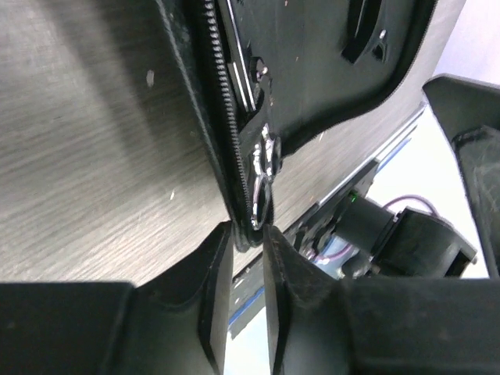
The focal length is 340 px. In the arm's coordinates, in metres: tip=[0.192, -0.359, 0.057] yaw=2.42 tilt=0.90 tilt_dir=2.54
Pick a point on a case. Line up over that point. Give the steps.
Case: pixel (292, 64)
Going straight down, the gripper lands at: (240, 226)
Gap right in the image ~ 0.082 m
Gap up in the image ~ 0.038 m
Image right, in the arm's axes = (cos(yaw), sin(yaw)) = (cos(2.42), sin(2.42)) = (-0.751, 0.661)
Image up, in the arm's axes = (-sin(yaw), cos(yaw)) = (-0.661, -0.751)
Move = gap right * image right + gap up * image up = 0.082 * (-0.751, 0.661) + 0.038 * (-0.661, -0.751) = (-0.087, 0.026) m
Target = tip + move = (0.192, -0.359) + (-0.087, 0.026) = (0.105, -0.333) m
Length of the move = sqrt((-0.087)**2 + 0.026**2) = 0.091 m
Lined up before the move (within 0.02 m)? 0.091 >= 0.02, so no
